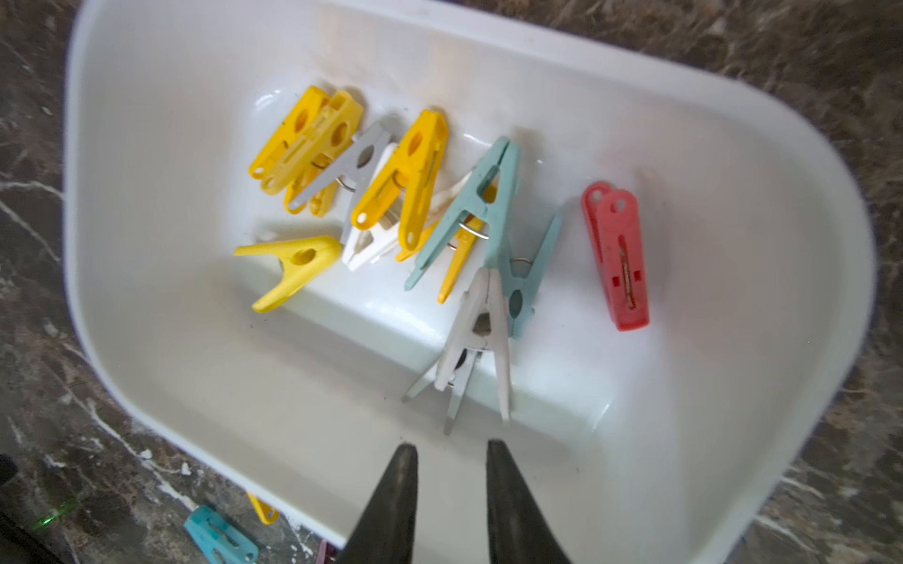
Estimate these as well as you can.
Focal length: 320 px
Q1. Which way should the red clothespin at x=609, y=206 slide to get closer to the centre of the photo, left or right?
A1. left

Q2. Suppose a half-photo thumbnail must exclude the part of the white storage box at x=666, y=418. Which half, left or right, should it show?
A2. left

Q3. Say the white storage box at x=666, y=418 is blown rightward. Does it drift toward the edge or the middle of the image?
A3. the edge

Q4. Suppose someone mistakenly exchanged the positions of the red clothespin at x=609, y=206 and the grey A-shaped plastic clothespin at x=352, y=167. Would the red clothespin at x=609, y=206 end up on the right or left of the grey A-shaped plastic clothespin at x=352, y=167 from this camera's view?
A4. left

